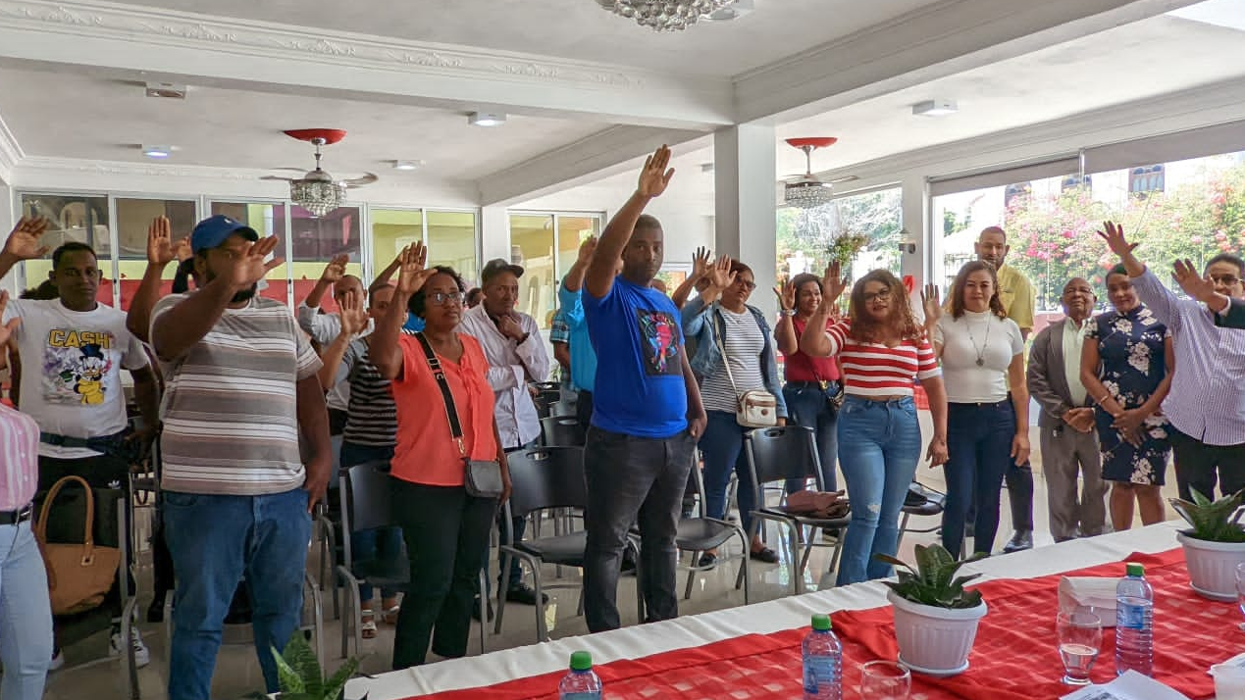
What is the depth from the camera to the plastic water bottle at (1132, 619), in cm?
153.8
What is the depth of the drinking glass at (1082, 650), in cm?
155.4
